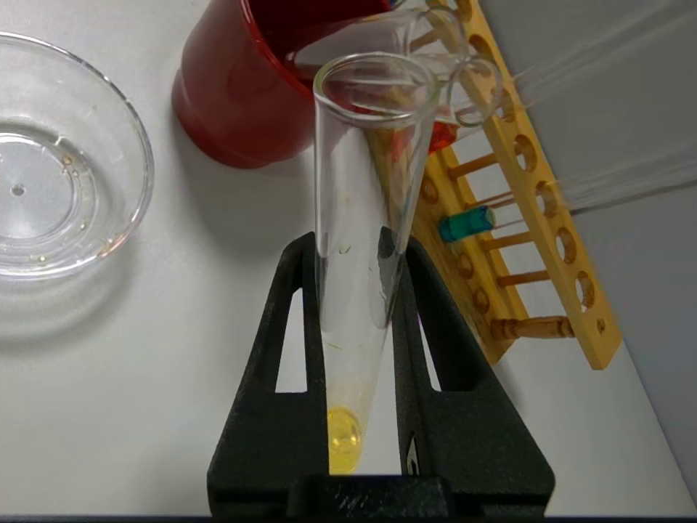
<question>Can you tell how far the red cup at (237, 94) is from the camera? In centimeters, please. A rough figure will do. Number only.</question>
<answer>19</answer>
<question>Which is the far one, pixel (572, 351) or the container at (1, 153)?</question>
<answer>pixel (572, 351)</answer>
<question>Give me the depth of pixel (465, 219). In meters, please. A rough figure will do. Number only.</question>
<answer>0.31</answer>
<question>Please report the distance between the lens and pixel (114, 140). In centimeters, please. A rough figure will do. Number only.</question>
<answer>21</answer>
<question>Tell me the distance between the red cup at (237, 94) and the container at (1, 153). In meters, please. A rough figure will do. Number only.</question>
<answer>0.10</answer>
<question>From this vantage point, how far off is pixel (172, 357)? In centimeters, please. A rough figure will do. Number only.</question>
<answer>21</answer>
